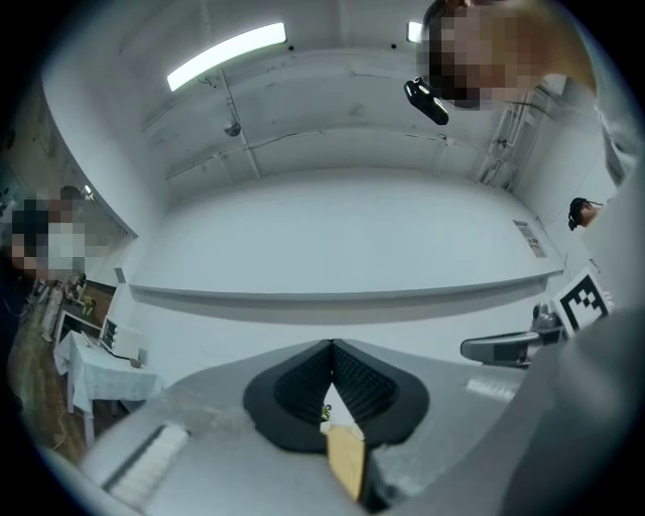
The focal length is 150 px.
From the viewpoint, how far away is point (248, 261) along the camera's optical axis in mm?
1013

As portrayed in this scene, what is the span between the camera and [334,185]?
1.450 metres

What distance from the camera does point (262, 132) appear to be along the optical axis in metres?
1.464

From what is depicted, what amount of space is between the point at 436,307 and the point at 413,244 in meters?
0.463

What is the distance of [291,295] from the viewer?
34.85 inches

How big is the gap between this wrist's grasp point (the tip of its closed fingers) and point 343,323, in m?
0.852

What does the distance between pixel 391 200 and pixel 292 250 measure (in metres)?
0.980

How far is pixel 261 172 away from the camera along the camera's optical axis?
5.634 ft

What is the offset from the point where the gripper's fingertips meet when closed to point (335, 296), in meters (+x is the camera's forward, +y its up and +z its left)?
(0.774, -0.167, -0.053)

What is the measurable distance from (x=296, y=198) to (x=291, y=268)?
2.583ft

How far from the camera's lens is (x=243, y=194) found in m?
1.583

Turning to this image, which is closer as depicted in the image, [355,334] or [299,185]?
[355,334]

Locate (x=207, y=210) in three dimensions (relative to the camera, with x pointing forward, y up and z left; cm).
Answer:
(151.6, 60.0, 141.7)

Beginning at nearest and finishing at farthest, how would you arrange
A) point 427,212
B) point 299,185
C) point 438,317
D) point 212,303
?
point 438,317
point 212,303
point 427,212
point 299,185

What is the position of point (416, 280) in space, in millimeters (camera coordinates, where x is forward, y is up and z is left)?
(821, -124, -547)

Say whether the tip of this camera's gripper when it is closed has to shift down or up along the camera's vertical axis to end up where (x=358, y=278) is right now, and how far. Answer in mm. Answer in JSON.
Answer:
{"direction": "down", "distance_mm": 57}

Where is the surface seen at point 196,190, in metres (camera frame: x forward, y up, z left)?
(1.845, 1.085, 2.023)

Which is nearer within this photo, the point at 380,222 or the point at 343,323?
the point at 343,323

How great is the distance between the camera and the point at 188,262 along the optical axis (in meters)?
1.074

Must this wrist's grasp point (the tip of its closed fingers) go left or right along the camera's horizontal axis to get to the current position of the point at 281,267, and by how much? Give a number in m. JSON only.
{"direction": "left", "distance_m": 0.286}

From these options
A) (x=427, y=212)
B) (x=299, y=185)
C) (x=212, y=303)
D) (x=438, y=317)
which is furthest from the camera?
(x=299, y=185)

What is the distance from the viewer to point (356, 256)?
0.955 m

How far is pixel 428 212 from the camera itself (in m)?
1.141

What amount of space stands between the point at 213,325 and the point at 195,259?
0.594 meters

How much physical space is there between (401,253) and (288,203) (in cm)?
106.1

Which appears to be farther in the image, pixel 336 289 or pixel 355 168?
pixel 355 168

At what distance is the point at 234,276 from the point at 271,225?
0.509 meters
